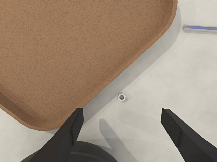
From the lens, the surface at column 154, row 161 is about 7.9 inches away.
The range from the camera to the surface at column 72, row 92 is 6.5 inches.
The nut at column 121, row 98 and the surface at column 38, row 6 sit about 5.6 inches from each other.
